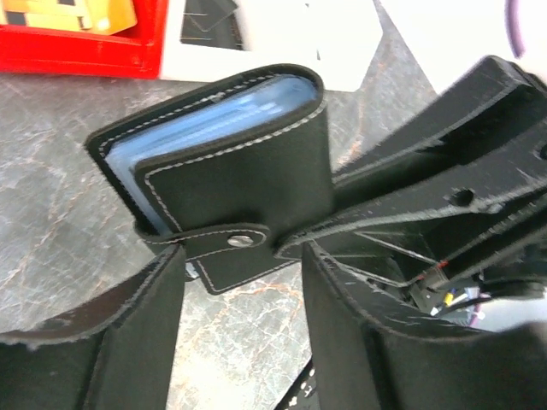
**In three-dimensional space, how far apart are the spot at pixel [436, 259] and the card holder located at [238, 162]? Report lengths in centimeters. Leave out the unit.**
12.3

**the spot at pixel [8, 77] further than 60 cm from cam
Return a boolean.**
false

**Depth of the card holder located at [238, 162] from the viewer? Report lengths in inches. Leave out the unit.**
4.5

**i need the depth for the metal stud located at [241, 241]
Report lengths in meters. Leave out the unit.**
0.149

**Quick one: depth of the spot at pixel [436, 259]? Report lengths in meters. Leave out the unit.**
0.187

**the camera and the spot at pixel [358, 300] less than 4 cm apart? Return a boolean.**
false

